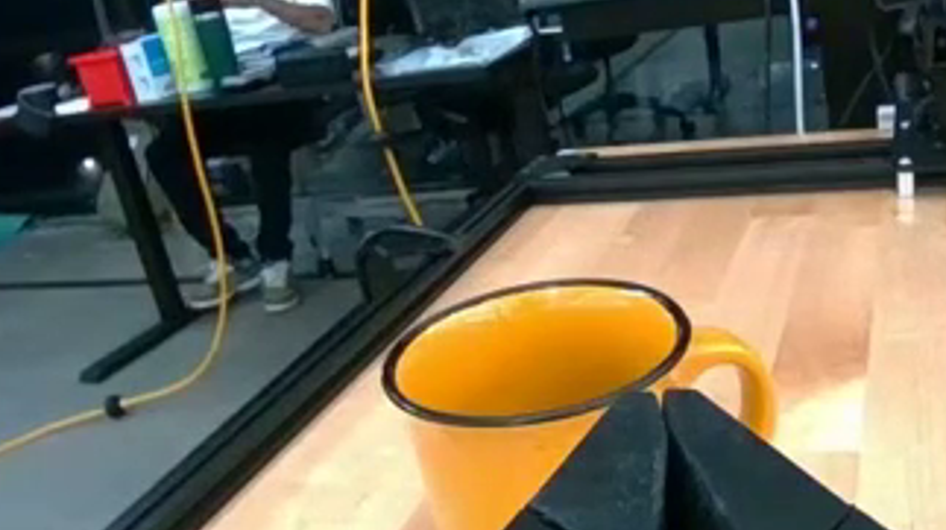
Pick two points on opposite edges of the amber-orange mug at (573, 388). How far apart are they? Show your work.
Physical size ≈ 12.1 cm
Edge pixels: (417, 455), (713, 328)
Size in pixels = √((713 - 417)² + (455 - 328)²) = 322 px
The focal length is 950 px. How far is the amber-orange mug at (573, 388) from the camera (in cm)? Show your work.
Distance from the camera = focal length · physical size / size in pixels = 950 · 12.1 / 322 = 35.7 cm
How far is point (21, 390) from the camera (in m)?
2.918
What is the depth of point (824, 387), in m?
0.483
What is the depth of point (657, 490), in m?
0.081
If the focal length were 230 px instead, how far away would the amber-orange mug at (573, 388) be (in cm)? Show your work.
Distance from the camera = focal length · physical size / size in pixels = 230 · 12.1 / 322 = 8.6 cm
